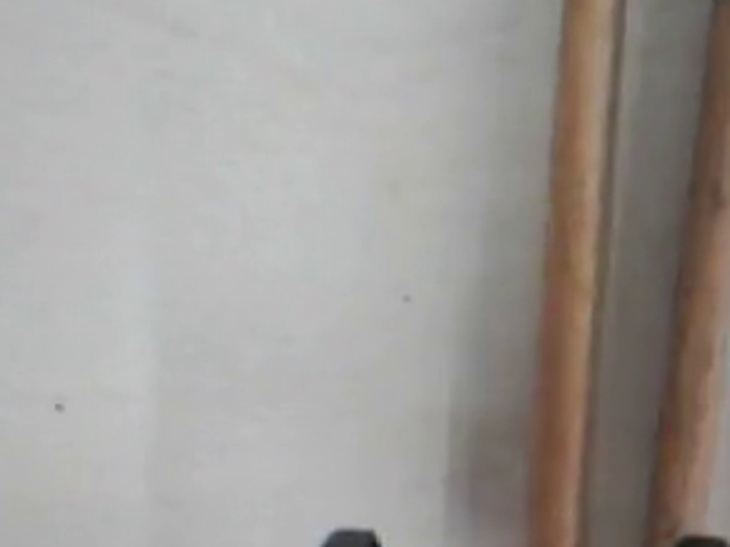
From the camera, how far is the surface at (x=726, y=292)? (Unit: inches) The camera is 5.3 inches from the surface at (x=726, y=292).
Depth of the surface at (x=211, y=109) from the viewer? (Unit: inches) About 5.7 inches.
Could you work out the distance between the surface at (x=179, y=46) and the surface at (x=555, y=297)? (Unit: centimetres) Estimated: 5.1 centimetres.
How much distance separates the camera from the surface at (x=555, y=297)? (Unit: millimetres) About 139 millimetres from the camera.
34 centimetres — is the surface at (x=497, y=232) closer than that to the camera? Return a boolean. True
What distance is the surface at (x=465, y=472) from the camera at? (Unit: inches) Somewhere near 5.7 inches.
